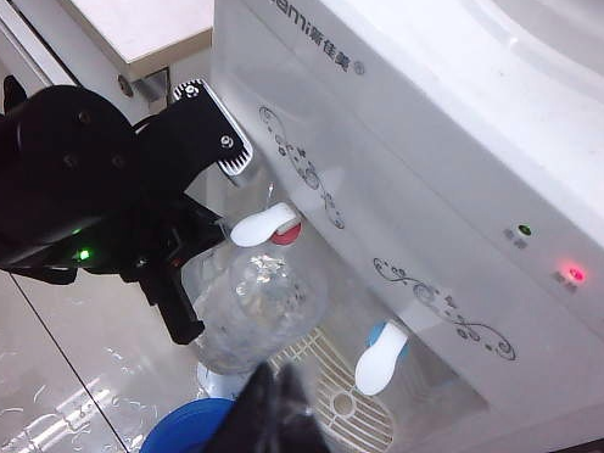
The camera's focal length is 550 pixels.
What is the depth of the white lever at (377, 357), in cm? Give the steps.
True size ≈ 1.8 cm
Edge pixels: (366, 350), (394, 368)
Size in the image = √((394 - 366)² + (368 - 350)²) = 33 px
Distance = focal length · true size / size in the image = 550 · 1.8 / 33 = 30.0 cm
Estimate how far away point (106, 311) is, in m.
1.079
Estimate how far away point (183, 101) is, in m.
0.325
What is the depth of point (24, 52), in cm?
72.9
